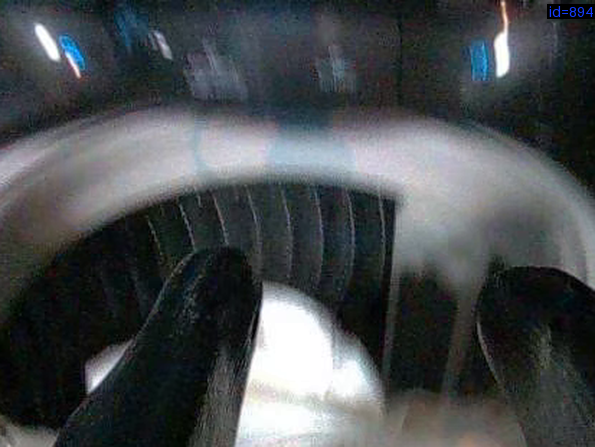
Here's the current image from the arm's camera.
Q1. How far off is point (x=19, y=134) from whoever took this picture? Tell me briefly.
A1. Maybe 43.6 cm.

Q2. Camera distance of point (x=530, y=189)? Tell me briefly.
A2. That's 40.6 cm.

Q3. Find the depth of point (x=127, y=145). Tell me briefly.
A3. Roughly 47.5 cm from the viewpoint.

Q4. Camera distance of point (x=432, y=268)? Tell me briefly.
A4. Approximately 52.4 cm.

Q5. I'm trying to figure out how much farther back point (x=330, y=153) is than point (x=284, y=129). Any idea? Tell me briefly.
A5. Just about 7.0 cm.

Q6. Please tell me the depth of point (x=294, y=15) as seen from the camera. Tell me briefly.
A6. Maybe 37.0 cm.

